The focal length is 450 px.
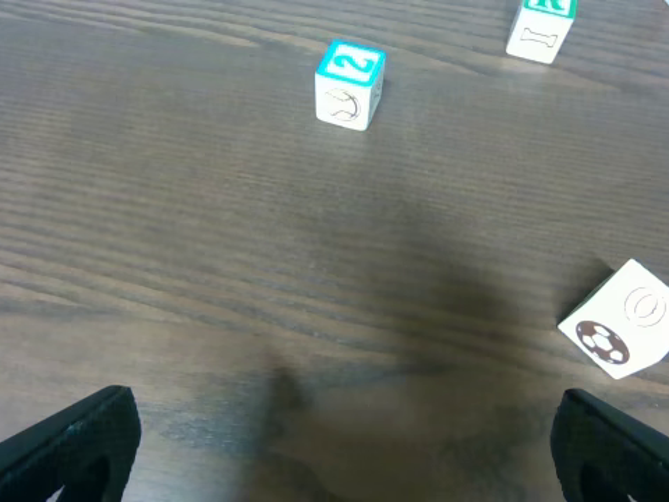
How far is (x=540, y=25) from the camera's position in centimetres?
25.9

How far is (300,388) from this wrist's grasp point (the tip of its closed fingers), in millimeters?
88

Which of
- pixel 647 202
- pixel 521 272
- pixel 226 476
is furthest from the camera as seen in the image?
pixel 647 202

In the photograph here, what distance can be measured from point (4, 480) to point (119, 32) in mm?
294

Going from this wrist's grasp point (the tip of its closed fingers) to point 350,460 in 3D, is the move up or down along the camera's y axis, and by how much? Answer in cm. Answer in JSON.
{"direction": "down", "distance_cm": 4.4}

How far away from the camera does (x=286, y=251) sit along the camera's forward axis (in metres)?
0.209

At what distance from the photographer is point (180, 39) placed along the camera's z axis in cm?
28.2

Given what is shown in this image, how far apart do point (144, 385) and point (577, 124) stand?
256mm

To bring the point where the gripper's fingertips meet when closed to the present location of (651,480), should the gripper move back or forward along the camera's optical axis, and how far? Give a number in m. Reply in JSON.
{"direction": "back", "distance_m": 0.030}

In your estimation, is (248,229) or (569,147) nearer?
(248,229)

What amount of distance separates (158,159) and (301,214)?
8.2cm

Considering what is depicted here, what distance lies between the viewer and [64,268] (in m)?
0.204

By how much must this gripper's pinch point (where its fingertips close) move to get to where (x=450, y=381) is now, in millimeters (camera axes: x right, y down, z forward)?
(46, 19, 86)

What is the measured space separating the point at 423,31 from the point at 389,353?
8.40 inches

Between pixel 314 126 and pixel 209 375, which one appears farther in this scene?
pixel 314 126

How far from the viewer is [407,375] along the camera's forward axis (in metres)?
0.182

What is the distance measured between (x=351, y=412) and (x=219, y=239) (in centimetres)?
9.8

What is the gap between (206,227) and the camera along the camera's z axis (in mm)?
215

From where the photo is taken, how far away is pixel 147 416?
174mm

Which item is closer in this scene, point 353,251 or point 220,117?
point 353,251

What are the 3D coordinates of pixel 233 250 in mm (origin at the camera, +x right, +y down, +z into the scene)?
(-46, 0, 210)

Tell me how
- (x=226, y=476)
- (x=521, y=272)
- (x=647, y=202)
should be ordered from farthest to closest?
1. (x=647, y=202)
2. (x=521, y=272)
3. (x=226, y=476)

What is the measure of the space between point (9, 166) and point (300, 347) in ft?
0.588

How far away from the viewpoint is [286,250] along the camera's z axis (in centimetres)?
21.0

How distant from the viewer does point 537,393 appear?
0.179m

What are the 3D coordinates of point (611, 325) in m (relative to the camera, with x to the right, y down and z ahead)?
(0.102, 0.028, 0.164)

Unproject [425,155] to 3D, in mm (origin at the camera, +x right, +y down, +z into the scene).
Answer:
(48, -50, 239)
